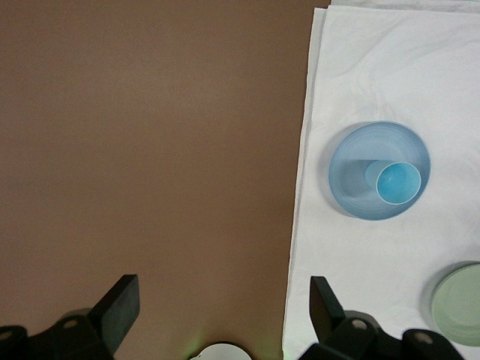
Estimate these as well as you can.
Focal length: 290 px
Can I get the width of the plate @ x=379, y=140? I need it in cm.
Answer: about 20.0cm
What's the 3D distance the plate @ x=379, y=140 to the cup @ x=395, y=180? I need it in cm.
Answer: about 8.4cm
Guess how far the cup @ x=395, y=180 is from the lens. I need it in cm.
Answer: about 56.0cm
